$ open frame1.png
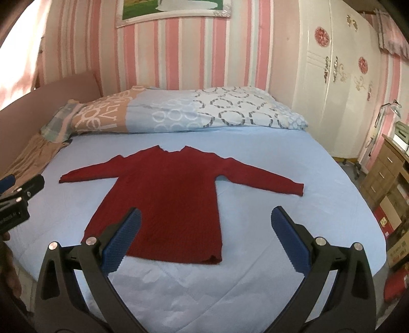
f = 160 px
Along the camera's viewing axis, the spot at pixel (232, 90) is 1.42m out.
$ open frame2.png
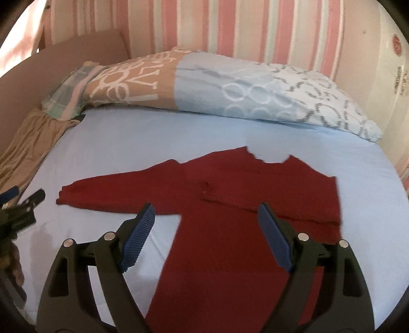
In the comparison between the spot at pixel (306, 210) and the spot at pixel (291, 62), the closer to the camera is the spot at pixel (306, 210).
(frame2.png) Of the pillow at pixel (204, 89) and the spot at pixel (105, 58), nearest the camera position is the pillow at pixel (204, 89).
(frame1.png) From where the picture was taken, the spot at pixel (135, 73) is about 1.56m away.
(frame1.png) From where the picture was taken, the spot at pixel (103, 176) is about 0.61m away.
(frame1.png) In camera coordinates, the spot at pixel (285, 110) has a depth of 1.13m.
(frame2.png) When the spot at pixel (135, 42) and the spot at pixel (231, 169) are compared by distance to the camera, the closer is the spot at pixel (231, 169).
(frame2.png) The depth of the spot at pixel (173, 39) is 1.14m.
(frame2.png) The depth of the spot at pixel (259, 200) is 0.33m.
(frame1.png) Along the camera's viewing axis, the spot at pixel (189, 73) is 1.61m out.
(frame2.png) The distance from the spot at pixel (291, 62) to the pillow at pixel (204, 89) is 1.20m.
